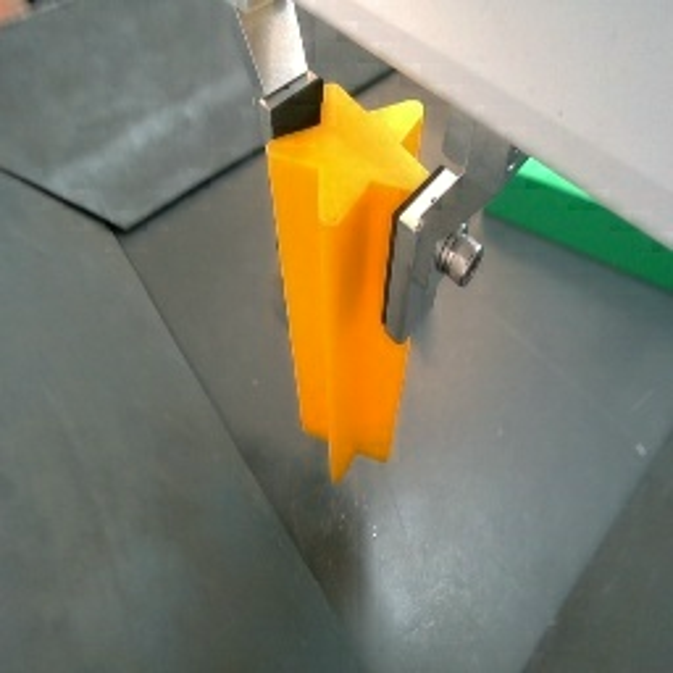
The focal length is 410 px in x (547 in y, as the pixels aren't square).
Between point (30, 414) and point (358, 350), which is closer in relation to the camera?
point (358, 350)

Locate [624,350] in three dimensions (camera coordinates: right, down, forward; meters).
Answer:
(0.267, 0.010, 0.367)

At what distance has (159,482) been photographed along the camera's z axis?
0.265 meters

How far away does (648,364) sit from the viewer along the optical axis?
14.13 inches

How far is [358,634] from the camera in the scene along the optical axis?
0.897 ft

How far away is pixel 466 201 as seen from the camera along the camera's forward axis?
0.105m

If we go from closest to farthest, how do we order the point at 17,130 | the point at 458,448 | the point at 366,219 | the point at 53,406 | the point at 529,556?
1. the point at 366,219
2. the point at 53,406
3. the point at 529,556
4. the point at 458,448
5. the point at 17,130

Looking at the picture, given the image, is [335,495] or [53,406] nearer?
[53,406]

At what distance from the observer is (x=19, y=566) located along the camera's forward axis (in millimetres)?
188

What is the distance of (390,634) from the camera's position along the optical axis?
272 millimetres

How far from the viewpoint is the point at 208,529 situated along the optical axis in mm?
261

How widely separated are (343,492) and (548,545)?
0.151m

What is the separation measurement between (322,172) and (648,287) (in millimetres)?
417

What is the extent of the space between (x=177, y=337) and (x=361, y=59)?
17.13 inches

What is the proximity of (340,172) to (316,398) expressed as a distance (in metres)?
0.089

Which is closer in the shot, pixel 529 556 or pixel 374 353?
pixel 374 353

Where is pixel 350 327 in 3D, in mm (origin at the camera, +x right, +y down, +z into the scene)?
(9, -3, 159)

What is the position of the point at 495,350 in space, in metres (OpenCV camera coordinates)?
(0.154, 0.010, 0.378)

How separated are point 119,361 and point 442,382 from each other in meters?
0.272

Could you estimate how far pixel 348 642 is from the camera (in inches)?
10.49

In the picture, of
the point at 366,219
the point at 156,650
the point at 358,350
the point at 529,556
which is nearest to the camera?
the point at 366,219

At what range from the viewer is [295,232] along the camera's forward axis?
144mm
